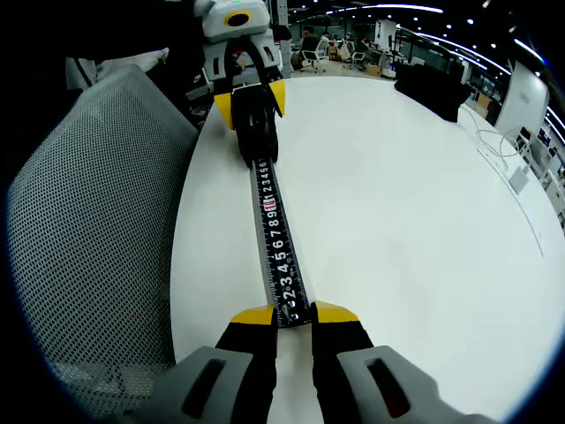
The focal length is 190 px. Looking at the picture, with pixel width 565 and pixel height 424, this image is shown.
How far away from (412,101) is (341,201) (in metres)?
0.48

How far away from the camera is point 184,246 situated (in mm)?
160

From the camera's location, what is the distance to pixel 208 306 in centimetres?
12.7

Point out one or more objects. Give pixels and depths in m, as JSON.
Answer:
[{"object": "blade", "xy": [278, 243], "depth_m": 0.146}, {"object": "case", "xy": [257, 132], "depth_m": 0.180}]

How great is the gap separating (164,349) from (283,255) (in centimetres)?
14.3

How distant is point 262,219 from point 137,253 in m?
0.14

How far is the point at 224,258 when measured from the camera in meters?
0.15

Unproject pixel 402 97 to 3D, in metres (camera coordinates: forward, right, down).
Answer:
(0.377, 0.318, -0.337)

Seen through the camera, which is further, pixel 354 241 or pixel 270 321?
pixel 354 241

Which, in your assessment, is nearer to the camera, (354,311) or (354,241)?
(354,311)

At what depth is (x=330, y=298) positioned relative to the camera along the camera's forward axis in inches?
5.01

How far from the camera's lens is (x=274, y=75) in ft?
0.59

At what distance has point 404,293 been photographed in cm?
12.1

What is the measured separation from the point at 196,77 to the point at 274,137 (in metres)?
1.05

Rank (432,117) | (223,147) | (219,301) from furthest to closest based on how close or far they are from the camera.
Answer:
(432,117)
(223,147)
(219,301)

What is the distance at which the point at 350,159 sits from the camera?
0.21 metres

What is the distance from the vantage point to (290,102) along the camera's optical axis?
331mm

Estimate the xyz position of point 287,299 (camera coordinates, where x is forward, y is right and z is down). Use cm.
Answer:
(11.9, -0.1, 5.6)
